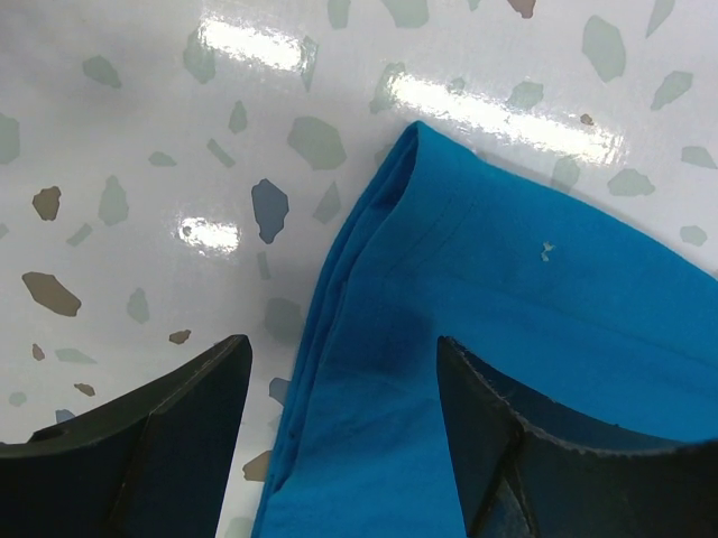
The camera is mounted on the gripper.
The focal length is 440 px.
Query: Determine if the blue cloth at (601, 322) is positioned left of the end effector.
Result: Nope
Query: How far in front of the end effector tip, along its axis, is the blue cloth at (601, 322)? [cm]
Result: 1.2 cm forward.
